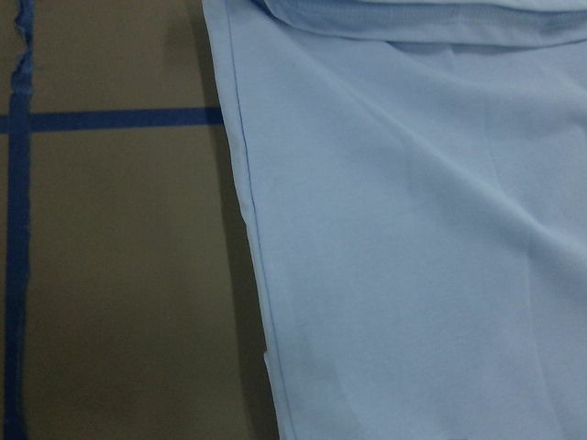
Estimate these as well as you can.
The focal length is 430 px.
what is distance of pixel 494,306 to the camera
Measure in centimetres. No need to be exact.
It's 23 centimetres away.

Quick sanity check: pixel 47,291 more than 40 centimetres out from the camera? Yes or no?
No

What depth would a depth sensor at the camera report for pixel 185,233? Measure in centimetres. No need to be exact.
I'd say 21 centimetres.

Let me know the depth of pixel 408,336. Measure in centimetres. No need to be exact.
Roughly 21 centimetres.

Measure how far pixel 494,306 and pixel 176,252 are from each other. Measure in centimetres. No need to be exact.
approx 17 centimetres

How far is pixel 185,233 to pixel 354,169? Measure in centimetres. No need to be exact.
Best guess: 9 centimetres.

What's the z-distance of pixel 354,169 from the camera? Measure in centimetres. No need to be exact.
23 centimetres or so.

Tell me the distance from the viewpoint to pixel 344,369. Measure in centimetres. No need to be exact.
Pixel 344,369 sits about 20 centimetres away.

